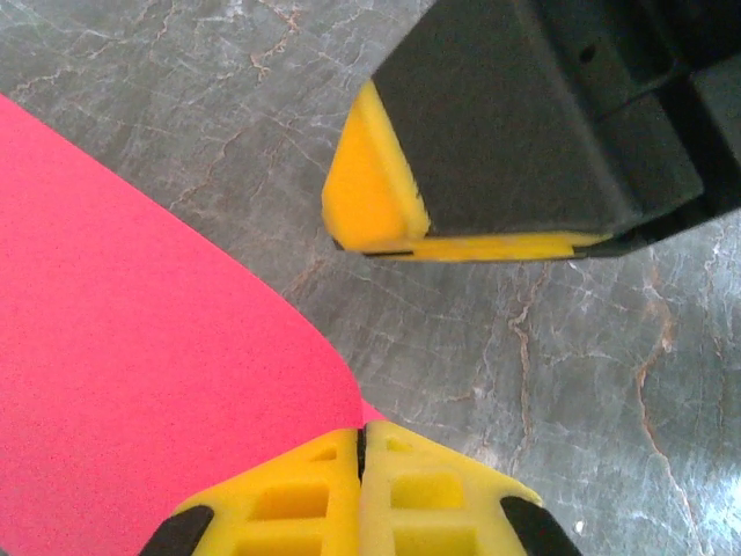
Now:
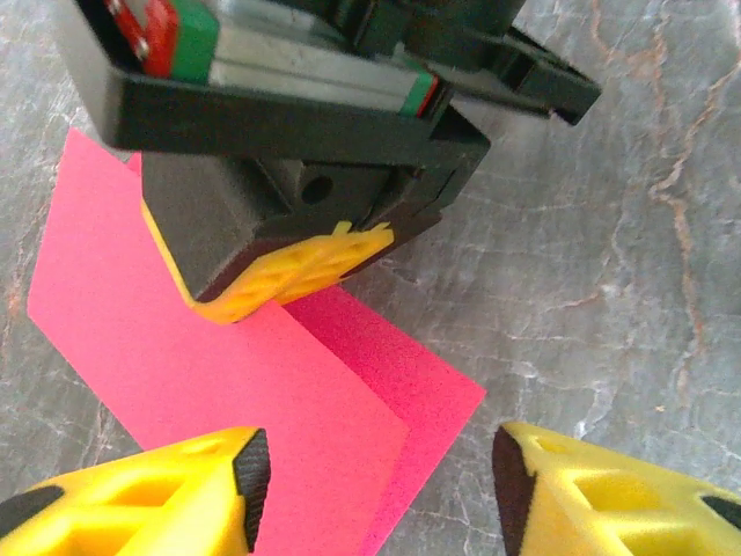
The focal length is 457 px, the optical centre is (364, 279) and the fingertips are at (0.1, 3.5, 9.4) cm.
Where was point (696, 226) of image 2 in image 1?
[531, 355]
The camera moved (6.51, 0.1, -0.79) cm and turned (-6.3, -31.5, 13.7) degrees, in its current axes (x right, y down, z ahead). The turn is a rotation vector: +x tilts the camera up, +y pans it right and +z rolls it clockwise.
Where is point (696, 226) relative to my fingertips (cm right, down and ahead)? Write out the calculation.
In image 1: (531, 355)
Lens distortion: small
With the camera's turn undone = (531, 355) rotated by (6.3, 31.5, -13.7) degrees = (950, 225)
Disparity in x = 950 - 696 = 254 px
Pixels from centre = 950 - 364 = 586 px
Depth = (focal length * move right - pixels from centre * move ahead) / disparity = (457 * 6.51 - 586 * (-0.79)) / 254 = (2975.07 - (-462.94)) / 254 = 3438.01 / 254 = 13.5 cm
Right of the camera = (x - centre x) * depth / focal length = (696 - 364) * 13.5 / 457 = 9.8 cm
Down from the camera = (y - centre y) * depth / focal length = (226 - 279) * 13.5 / 457 = -1.6 cm
Offset = (right, down, depth) - fingertips = (9.8, -1.6, 13.5) - (0.1, 3.5, 9.4) = (9.7, -5.1, 4.1) cm
Between the fingers? no
